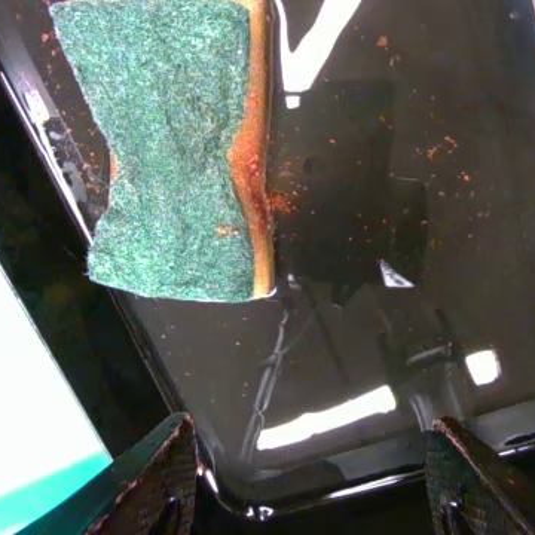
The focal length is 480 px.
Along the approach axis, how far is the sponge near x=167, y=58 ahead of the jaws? 72 mm.
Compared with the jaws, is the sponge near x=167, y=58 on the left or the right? Left.
